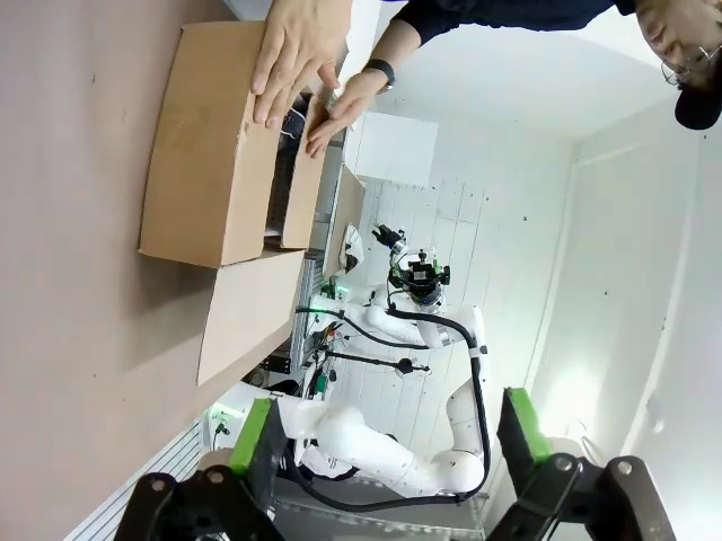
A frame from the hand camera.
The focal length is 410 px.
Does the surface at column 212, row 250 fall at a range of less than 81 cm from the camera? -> yep
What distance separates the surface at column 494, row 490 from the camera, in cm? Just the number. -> 331.8
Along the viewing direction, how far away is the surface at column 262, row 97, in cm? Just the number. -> 35.7
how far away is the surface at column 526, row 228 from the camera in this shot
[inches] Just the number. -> 121.6
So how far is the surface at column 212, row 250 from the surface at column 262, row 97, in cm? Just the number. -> 15.3
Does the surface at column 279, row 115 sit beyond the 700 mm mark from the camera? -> nope
